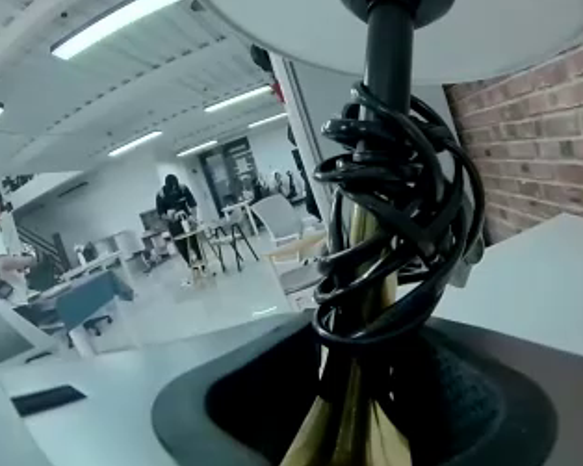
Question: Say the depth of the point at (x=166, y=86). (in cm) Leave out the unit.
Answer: 376.7

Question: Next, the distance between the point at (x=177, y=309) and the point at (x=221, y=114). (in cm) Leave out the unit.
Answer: 269.9

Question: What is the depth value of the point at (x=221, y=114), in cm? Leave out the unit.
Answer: 389.9

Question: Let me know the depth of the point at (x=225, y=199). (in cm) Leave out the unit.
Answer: 419.6

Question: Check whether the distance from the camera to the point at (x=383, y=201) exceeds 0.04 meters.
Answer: yep

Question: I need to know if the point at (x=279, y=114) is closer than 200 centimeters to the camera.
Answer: nope

